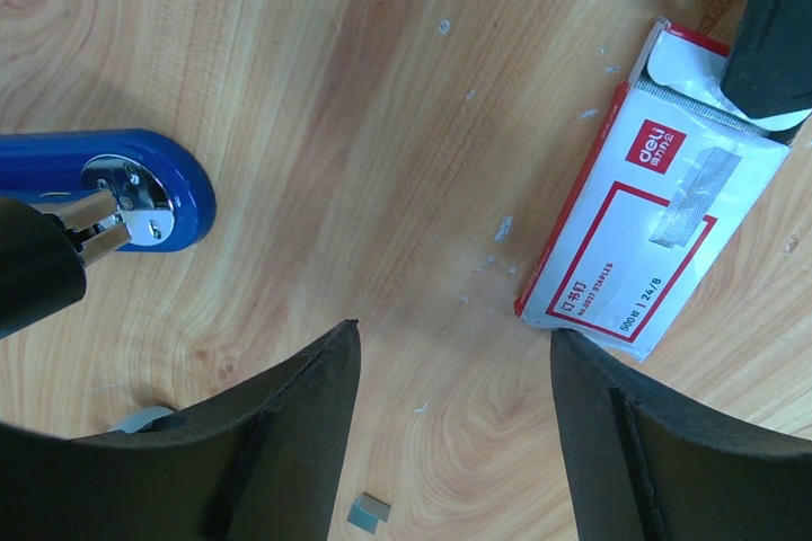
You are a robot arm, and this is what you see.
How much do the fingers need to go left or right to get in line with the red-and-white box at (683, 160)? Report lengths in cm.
right by 5
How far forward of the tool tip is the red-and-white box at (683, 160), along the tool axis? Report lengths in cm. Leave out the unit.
1
